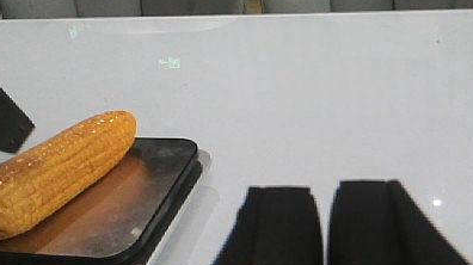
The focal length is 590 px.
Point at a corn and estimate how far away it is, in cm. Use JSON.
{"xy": [50, 171], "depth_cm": 39.2}
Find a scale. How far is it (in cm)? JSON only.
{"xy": [122, 213], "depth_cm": 39.4}
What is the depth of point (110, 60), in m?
0.784
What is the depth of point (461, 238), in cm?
40.6
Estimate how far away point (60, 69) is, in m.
0.764
